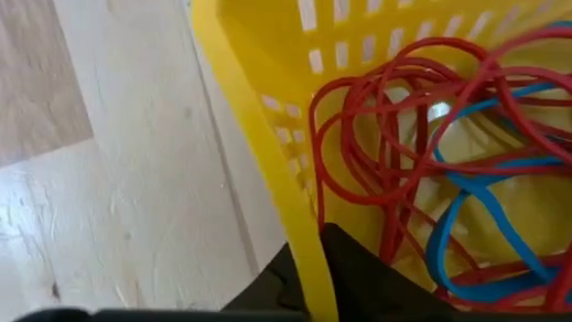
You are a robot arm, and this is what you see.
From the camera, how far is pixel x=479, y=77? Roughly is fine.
4 in
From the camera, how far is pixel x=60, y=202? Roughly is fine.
5 in
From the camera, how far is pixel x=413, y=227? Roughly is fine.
4 in
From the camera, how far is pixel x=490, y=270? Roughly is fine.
4 in
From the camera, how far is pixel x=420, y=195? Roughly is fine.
4 in
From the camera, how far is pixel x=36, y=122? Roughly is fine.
5 in
